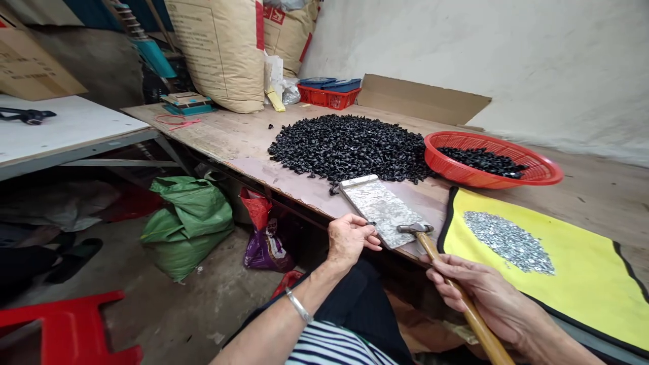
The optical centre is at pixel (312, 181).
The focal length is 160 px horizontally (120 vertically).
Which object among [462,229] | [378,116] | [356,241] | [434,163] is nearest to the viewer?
[356,241]

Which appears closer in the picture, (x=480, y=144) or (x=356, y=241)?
(x=356, y=241)

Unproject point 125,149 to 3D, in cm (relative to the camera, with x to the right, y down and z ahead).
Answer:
(-125.0, -28.8, 106.8)

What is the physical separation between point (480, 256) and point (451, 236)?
5.3cm

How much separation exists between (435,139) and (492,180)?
9.52 inches

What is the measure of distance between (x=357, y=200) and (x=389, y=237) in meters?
0.113

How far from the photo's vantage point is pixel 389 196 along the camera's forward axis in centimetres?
38.2

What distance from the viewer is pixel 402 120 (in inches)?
33.62

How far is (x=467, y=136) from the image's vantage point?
53.2 centimetres

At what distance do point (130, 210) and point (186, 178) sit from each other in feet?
2.932

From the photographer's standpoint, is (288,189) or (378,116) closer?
(288,189)

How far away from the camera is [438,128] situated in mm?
800

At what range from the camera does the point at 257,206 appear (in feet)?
1.736

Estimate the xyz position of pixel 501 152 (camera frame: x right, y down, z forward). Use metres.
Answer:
(0.604, -0.124, 0.509)

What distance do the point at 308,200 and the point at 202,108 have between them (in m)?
0.818

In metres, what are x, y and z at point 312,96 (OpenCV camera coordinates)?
(0.000, -0.639, 0.908)

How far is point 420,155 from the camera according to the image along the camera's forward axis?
20.50 inches

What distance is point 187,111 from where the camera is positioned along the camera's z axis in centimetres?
72.1

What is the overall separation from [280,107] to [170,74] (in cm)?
44.1

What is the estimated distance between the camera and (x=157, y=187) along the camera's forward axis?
0.792 meters

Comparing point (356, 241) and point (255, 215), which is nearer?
point (356, 241)

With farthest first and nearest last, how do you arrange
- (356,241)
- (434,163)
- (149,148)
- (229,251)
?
(149,148), (229,251), (434,163), (356,241)

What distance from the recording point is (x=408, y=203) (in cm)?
39.1
